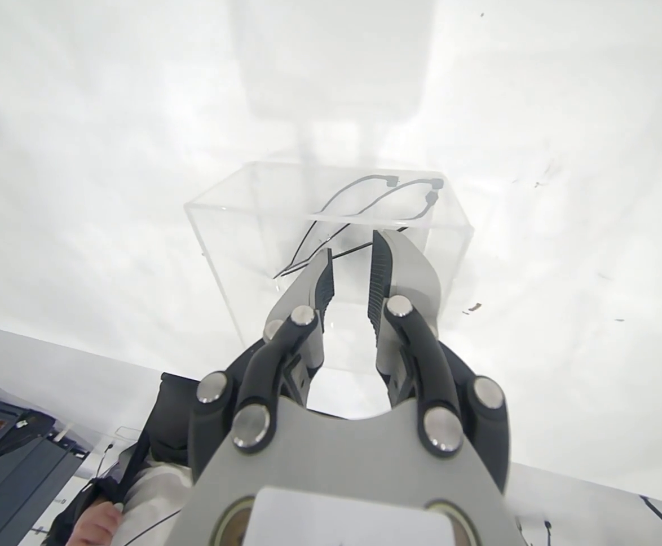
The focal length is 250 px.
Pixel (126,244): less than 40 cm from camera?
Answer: Yes.
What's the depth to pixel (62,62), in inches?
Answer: I'd say 4.2 in.
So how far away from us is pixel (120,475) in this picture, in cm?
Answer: About 92.8 cm.
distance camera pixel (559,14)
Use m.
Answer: Around 0.065 m.
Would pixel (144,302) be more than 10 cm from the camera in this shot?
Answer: Yes.
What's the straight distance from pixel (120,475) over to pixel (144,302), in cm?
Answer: Approximately 107.1 cm.
